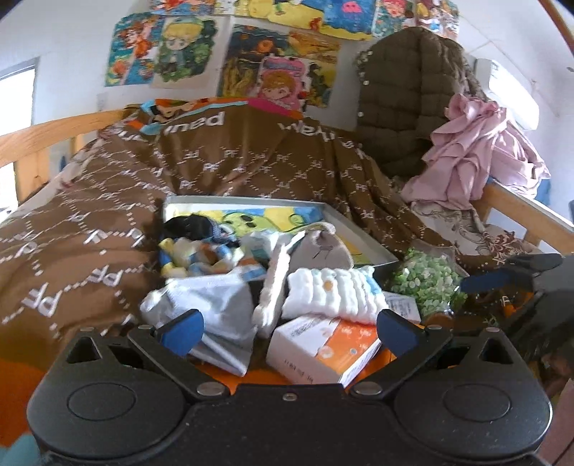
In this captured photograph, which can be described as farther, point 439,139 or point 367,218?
point 439,139

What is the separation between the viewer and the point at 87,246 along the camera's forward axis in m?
0.226

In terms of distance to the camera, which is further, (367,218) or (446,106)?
(446,106)

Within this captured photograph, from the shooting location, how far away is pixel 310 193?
27.06 inches

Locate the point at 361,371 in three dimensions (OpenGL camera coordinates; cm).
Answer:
(7.7, -13.5, -26.4)

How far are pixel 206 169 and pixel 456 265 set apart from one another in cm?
55.7

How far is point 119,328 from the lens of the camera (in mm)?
200

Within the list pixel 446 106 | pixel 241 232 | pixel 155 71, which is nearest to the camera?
pixel 241 232

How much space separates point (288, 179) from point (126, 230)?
460 mm

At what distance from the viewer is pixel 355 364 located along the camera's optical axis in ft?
0.706

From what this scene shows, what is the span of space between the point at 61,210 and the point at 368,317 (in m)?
0.427

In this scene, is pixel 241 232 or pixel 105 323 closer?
pixel 105 323

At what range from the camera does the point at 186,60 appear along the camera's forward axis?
0.911 m

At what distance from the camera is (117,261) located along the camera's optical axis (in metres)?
0.247

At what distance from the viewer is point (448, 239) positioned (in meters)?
0.559

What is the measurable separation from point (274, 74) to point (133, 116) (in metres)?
0.641

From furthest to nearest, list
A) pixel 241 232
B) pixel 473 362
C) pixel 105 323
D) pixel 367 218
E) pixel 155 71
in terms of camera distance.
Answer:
pixel 155 71 → pixel 367 218 → pixel 241 232 → pixel 105 323 → pixel 473 362

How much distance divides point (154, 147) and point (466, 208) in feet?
2.763

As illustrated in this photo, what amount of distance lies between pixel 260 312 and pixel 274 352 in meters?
0.040

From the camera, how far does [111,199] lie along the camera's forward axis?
0.351 m

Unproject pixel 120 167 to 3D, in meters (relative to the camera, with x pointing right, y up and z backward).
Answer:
(-0.354, 0.166, -0.461)

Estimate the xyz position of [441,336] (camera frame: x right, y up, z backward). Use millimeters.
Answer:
(57, -33, -85)

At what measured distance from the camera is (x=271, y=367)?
23.6 centimetres
